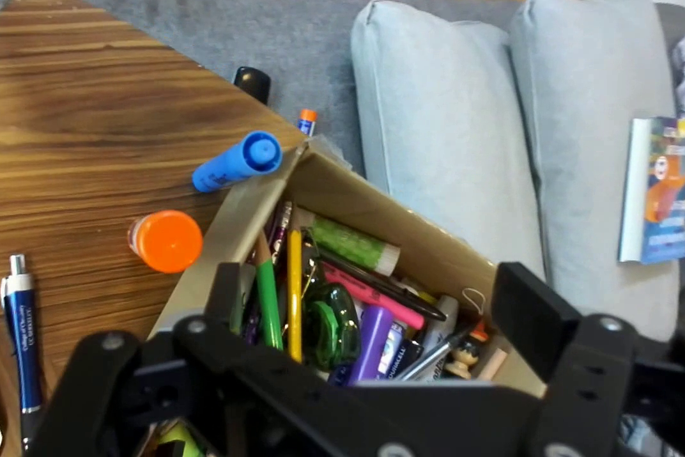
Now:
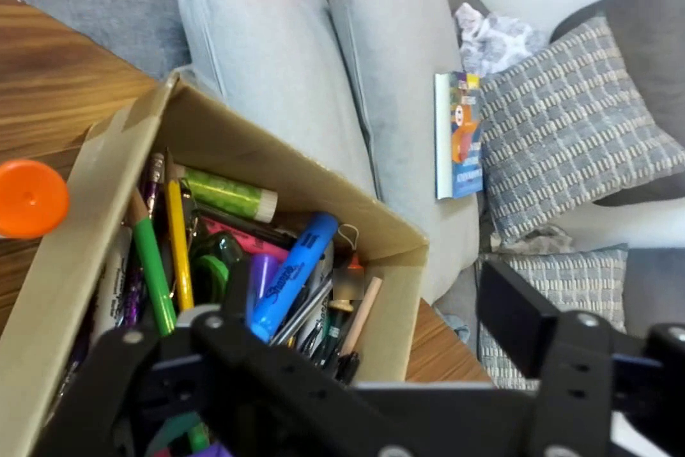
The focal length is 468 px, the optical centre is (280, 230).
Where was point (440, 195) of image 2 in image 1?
[624, 258]
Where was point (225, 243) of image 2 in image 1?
[337, 294]
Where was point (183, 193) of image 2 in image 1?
[305, 242]
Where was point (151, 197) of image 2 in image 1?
[278, 240]
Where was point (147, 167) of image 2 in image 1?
[276, 215]
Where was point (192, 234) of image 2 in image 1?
[310, 279]
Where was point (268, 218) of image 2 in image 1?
[387, 272]
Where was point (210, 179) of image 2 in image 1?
[336, 229]
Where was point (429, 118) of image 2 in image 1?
[620, 168]
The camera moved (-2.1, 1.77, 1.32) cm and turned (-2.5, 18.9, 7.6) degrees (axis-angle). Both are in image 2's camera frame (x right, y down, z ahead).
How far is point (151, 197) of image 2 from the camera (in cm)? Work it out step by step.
In image 1: (278, 240)
Lens distortion: small
Corrected for the turn = (278, 240) rotated by (2.5, -18.9, -7.6) degrees = (118, 230)
Shift in x = 118 - 151 = -33 px
Pixels from centre = 118 - 280 = -162 px
Depth = (focal length × move right - pixels from centre × move ahead) / shift = (468 × (-2.1) - (-162) × 1.32) / (-33) = (-982.8 - (-213.84)) / (-33) = -768.96 / (-33) = 23.3 cm
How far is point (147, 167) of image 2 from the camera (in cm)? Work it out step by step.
In image 1: (276, 215)
Lens distortion: small
Corrected for the turn = (276, 215) rotated by (2.5, -18.9, -7.6) degrees = (112, 204)
Shift in y = 204 - 167 = 37 px
Pixels from centre = 204 - 230 = -26 px
Depth = (focal length × move down - pixels from centre × move ahead) / shift = (468 × 1.77 - (-26) × 1.32) / 37 = (828.36 - (-34.32)) / 37 = 862.68 / 37 = 23.3 cm
